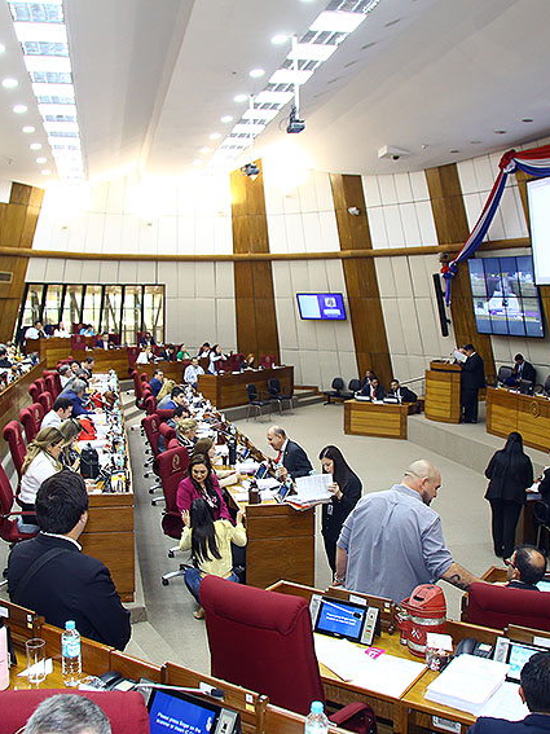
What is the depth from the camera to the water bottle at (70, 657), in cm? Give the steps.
Edges: (70, 620), (72, 686)
Physical size across the line of sight ≈ 25.2 cm
Size in the image = √((72 − 70)² + (686 − 620)²) = 66 px
Focal length ≈ 710 px
Distance from the camera = focal length × physical size ÷ size in the image = 710 × 25.2 ÷ 66 = 271.1 cm
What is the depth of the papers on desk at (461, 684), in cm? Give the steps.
Edges: (424, 698), (508, 666)
Physical size across the line of sight ≈ 35.1 cm
Size in the image = √((508 − 424)² + (698 − 666)²) = 90 px
Distance from the camera = focal length × physical size ÷ size in the image = 710 × 35.1 ÷ 90 = 276.9 cm
